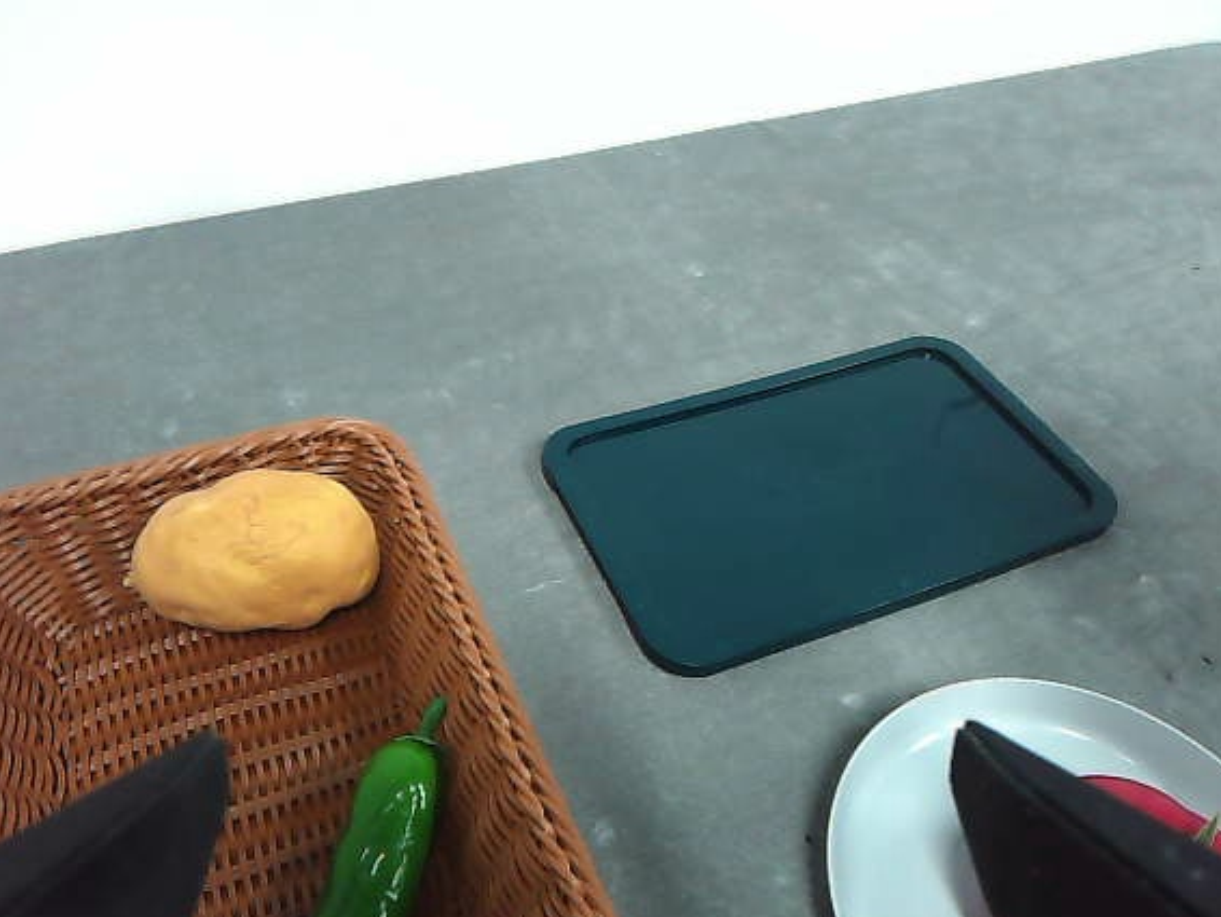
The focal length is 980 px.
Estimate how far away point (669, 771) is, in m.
0.41
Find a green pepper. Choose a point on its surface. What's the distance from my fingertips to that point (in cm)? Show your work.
Where the fingertips would meet: at (602, 754), depth ≈ 12.3 cm
Green pepper: at (367, 870), depth ≈ 32.8 cm
Forward = object depth − fingertip depth = 32.8 − 12.3 = 20.5 cm
Right of the fingertips ≈ -7.7 cm
Down from the fingertips ≈ 8.8 cm
Distance = √(forward² + right² + down²) = √(20.5² + (-7.7)² + 8.8²) = 23.6 cm
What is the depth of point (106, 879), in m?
0.10
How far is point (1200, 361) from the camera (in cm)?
62.1
